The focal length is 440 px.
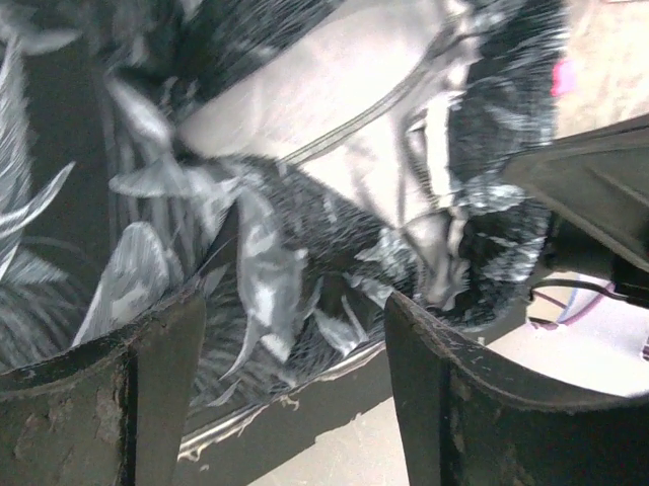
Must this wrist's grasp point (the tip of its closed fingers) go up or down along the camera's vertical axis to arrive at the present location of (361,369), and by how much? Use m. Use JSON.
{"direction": "down", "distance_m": 0.077}

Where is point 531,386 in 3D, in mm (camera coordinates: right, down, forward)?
(33, 23, 71)

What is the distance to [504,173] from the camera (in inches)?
8.44

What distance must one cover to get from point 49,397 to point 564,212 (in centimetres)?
21.7

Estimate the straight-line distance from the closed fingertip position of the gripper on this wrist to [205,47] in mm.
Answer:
114

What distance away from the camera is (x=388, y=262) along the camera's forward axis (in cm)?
28.1

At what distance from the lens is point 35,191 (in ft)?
0.46

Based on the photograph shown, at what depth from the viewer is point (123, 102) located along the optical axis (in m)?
0.16

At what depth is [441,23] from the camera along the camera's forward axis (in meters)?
0.24

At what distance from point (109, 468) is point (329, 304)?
0.699 feet

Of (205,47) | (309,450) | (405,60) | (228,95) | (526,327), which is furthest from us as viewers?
(526,327)

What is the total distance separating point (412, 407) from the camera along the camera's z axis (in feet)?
0.35

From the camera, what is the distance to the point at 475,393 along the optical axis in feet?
0.22

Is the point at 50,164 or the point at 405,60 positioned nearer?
the point at 50,164

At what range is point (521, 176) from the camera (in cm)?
21.2

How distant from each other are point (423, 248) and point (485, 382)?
0.21 meters

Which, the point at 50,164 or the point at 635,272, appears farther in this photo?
the point at 635,272

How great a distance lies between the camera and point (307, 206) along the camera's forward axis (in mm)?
239

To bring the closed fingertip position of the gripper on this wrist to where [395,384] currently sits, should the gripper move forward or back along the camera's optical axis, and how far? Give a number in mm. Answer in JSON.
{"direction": "back", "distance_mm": 20}

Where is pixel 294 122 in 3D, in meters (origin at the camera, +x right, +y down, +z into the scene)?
(-0.015, -0.062, 0.222)

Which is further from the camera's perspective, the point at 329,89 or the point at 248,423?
the point at 248,423

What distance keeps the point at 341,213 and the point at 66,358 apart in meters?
0.19

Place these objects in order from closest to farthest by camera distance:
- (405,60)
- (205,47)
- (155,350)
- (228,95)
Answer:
(155,350) → (205,47) → (228,95) → (405,60)

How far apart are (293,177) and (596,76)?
0.38 metres

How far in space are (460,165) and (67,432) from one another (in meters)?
0.21

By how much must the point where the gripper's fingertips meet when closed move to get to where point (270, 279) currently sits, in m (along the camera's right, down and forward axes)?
(-0.013, -0.002, 0.044)

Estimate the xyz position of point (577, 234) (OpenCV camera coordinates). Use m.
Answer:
(0.228, -0.008, 0.399)
